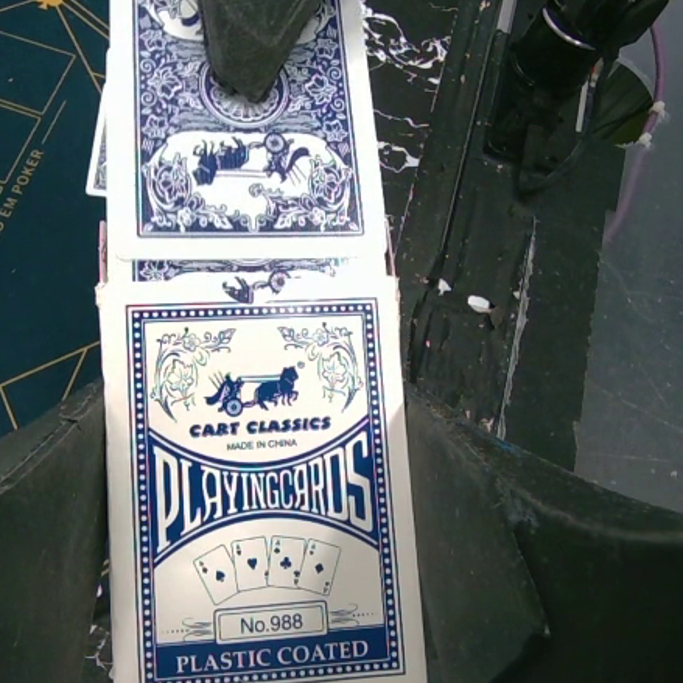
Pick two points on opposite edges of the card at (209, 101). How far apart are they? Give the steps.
Actual span ≈ 6.2 cm
Edge pixels: (109, 101), (371, 101)
Span in the image = 371 - 109 = 262 px
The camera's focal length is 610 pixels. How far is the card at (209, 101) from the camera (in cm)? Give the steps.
Depth = focal length * actual span / span in the image = 610 * 6.2 / 262 = 14.4 cm
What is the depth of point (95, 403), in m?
0.120
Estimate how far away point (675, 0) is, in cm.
56.8
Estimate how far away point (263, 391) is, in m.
0.128
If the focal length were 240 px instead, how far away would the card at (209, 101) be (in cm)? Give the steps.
Depth = focal length * actual span / span in the image = 240 * 6.2 / 262 = 5.7 cm
